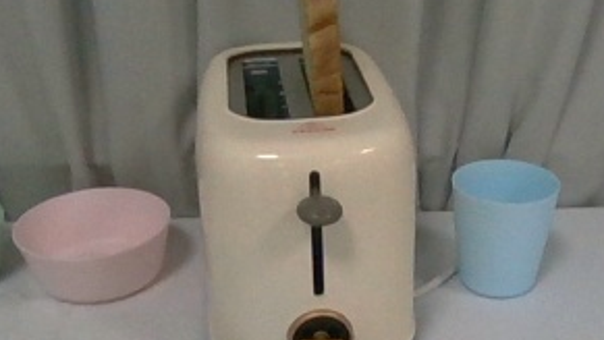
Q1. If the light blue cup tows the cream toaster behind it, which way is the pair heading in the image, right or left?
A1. right

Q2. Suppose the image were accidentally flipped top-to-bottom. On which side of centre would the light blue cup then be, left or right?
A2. right

